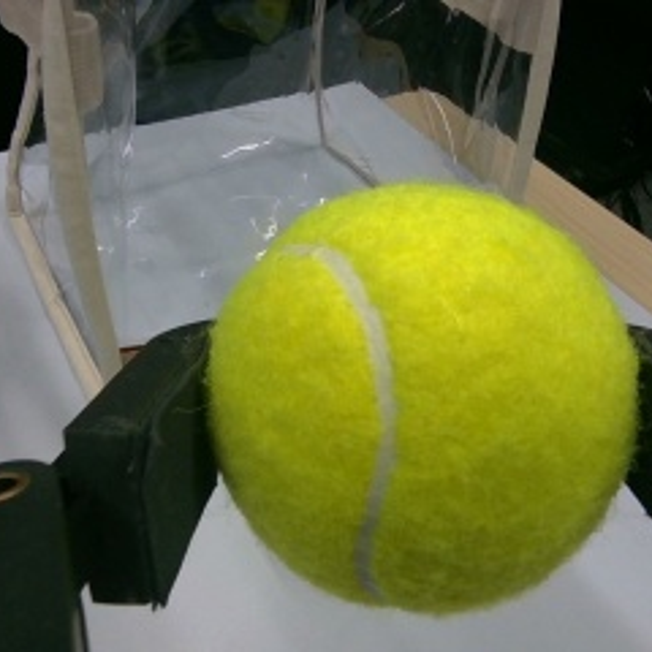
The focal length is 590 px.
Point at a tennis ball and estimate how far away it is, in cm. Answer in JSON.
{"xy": [422, 365], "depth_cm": 5.6}
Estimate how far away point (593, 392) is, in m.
0.062
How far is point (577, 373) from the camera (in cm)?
6.1
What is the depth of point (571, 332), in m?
0.061
